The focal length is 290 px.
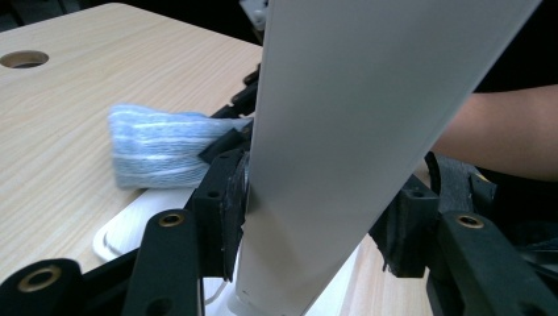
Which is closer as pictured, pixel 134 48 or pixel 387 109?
pixel 387 109

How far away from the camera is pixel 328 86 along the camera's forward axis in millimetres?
62

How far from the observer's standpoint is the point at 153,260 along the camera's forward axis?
0.06 meters

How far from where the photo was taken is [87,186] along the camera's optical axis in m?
0.24

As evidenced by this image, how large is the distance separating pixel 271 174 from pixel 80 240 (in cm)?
19.6

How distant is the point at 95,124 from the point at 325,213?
298 millimetres

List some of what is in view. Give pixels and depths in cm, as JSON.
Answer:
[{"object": "post", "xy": [342, 132], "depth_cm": 6.8}]

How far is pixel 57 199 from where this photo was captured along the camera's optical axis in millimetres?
227

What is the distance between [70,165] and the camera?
9.96 inches

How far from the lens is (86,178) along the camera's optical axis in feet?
0.81

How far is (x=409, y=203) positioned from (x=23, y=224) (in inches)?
10.30

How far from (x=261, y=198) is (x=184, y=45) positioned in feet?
1.44

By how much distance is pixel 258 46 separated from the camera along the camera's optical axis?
0.50 meters

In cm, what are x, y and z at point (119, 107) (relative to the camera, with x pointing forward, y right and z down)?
(22.2, -12.5, -4.0)

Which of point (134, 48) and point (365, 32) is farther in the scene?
point (134, 48)

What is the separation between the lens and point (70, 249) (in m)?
0.20

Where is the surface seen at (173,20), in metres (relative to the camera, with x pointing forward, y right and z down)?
(0.520, -0.194, -0.253)

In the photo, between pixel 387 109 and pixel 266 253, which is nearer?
pixel 387 109
